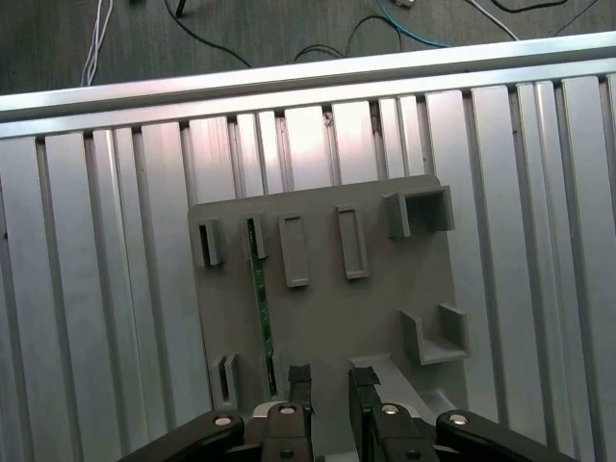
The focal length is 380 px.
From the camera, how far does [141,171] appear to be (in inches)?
12.53

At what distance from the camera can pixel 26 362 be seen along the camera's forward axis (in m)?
0.311

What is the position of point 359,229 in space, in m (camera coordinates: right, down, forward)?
(0.041, -0.006, 0.297)

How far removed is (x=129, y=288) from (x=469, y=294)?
283 mm

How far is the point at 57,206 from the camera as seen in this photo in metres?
0.313

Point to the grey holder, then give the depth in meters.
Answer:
[385,318], 0.310 meters

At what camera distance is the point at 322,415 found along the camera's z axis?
31.0 centimetres

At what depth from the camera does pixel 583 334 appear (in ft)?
1.063

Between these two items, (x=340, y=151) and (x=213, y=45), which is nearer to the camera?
(x=340, y=151)

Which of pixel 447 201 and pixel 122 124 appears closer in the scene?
pixel 447 201

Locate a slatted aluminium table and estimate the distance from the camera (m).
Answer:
(96, 289), 0.313 m

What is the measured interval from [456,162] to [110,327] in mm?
321

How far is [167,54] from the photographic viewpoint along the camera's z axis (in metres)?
1.130

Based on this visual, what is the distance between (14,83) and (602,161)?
1.446 metres

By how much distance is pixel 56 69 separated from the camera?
113.2 centimetres

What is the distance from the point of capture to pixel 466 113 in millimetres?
324

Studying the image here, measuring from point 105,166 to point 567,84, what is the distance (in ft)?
1.297

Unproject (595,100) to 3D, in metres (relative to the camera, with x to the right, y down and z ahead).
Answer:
(0.247, -0.116, 0.322)
